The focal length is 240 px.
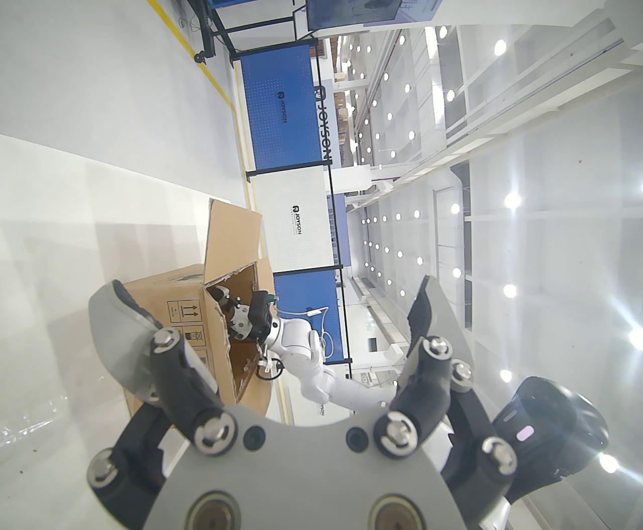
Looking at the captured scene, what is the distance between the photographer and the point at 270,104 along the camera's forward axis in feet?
9.852

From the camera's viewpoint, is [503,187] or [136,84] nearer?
[136,84]

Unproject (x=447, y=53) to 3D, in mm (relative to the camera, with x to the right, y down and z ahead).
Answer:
(2488, -3821, 3957)

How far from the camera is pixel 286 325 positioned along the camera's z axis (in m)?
0.590

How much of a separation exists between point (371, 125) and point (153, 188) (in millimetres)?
7435

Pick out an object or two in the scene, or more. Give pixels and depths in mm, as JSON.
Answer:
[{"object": "box", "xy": [187, 300], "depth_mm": 338}]

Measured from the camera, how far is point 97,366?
1.073 feet

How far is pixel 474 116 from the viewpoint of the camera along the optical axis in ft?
12.205

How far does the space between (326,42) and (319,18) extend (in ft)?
5.154

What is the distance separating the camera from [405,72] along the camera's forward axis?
196.26 inches

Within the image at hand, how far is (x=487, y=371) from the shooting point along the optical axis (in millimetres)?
4275

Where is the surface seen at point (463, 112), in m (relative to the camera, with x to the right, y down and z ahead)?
(2.670, -2.681, 3.914)

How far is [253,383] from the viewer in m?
0.517

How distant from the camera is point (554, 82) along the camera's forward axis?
2.335 metres

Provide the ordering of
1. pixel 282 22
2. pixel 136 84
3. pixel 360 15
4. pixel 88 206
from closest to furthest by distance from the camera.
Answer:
pixel 88 206 → pixel 136 84 → pixel 360 15 → pixel 282 22

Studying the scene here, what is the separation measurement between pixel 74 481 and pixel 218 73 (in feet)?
11.001

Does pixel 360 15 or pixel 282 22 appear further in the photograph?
pixel 282 22

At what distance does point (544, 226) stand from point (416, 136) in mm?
3222
